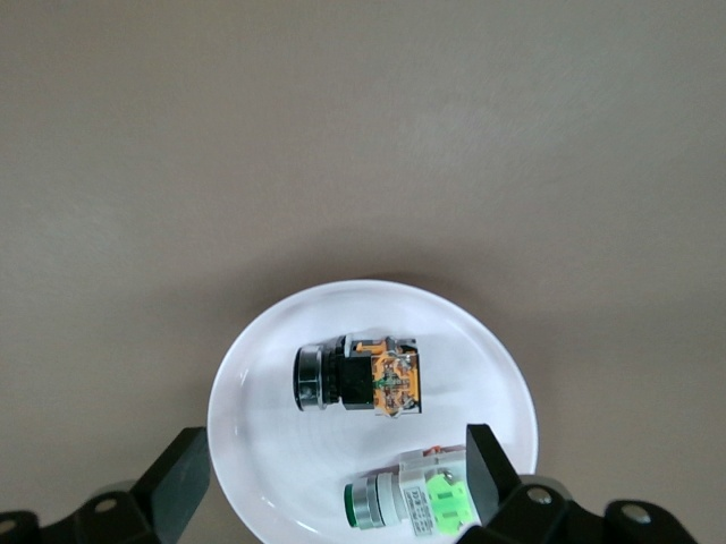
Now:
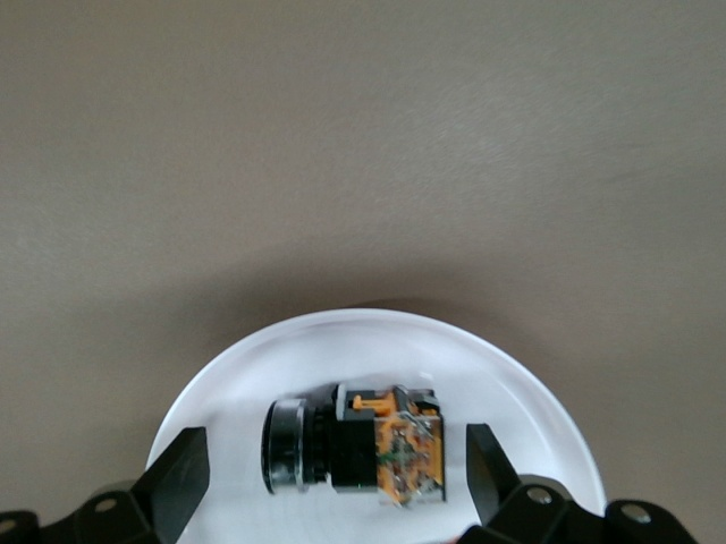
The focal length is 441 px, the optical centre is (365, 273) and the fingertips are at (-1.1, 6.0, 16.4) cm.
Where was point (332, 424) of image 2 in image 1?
[342, 361]
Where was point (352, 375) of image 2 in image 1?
[356, 329]
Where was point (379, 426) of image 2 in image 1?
[374, 361]
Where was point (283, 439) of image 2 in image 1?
[307, 372]
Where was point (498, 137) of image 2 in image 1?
[460, 153]
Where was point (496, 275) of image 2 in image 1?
[461, 255]
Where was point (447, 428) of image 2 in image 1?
[421, 362]
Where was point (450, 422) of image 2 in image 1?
[424, 359]
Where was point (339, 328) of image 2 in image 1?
[346, 294]
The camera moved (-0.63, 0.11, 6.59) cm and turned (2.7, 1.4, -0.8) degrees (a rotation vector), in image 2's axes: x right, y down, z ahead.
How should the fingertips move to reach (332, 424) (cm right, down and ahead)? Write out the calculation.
Same point in image 1: (342, 361)
Lens distortion: small
With the camera's turn undone = (342, 361) rotated by (-2.7, -1.4, 0.8) degrees = (329, 383)
Parallax in y = 383 - 424 = -41 px
Pixels from centre = 383 - 273 = 110 px
Depth = (focal length * move down - pixels from centre * move ahead) / parallax = (441 * 0.11 - 110 * 6.59) / (-41) = (48.51 - 724.9) / (-41) = -676.39 / (-41) = 16.5 cm
Right of the camera = (x - centre x) * depth / focal length = (332 - 365) * 16.5 / 441 = -1.2 cm
Down from the camera = (y - centre y) * depth / focal length = (424 - 273) * 16.5 / 441 = 5.6 cm
Offset = (right, down, depth) - fingertips = (-1.2, 5.6, 16.5) - (-1.1, 6.0, 16.4) = (-0.1, -0.4, 0.1) cm
Is that point where the fingertips would close? yes
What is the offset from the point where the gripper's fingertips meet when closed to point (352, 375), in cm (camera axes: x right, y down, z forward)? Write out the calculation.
Same point in image 1: (356, 329)
Lens distortion: small
With the camera's turn undone = (356, 329) rotated by (-2.7, -1.4, 0.8) degrees = (344, 350)
Parallax in y = 350 - 375 = -25 px
Pixels from centre = 350 - 273 = 77 px
Depth = (focal length * move down - pixels from centre * move ahead) / parallax = (441 * 0.11 - 77 * 6.59) / (-25) = (48.51 - 507.43) / (-25) = -458.92 / (-25) = 18.4 cm
Right of the camera = (x - centre x) * depth / focal length = (352 - 365) * 18.4 / 441 = -0.5 cm
Down from the camera = (y - centre y) * depth / focal length = (375 - 273) * 18.4 / 441 = 4.3 cm
Offset = (right, down, depth) - fingertips = (-0.5, 4.3, 18.4) - (-1.1, 6.0, 16.4) = (0.6, -1.7, 2.0) cm
Is that point where the fingertips would close? no
